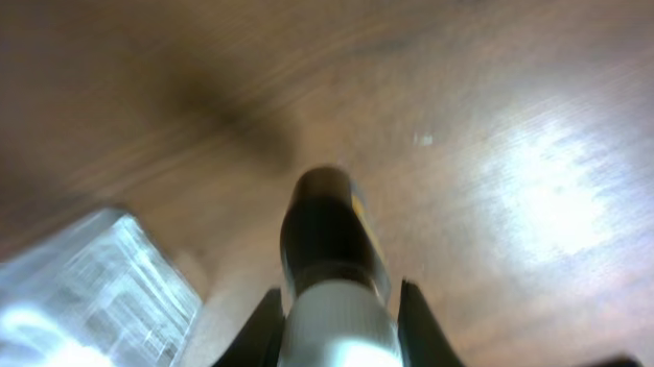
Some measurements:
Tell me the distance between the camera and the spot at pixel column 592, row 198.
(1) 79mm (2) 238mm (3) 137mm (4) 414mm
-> 2
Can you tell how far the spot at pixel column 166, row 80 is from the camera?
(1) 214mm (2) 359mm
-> 1
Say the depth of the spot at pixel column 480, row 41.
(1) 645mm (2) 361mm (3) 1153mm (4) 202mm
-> 4
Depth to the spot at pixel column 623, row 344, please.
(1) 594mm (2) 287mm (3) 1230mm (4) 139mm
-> 2
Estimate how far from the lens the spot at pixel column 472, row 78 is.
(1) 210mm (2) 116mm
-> 1
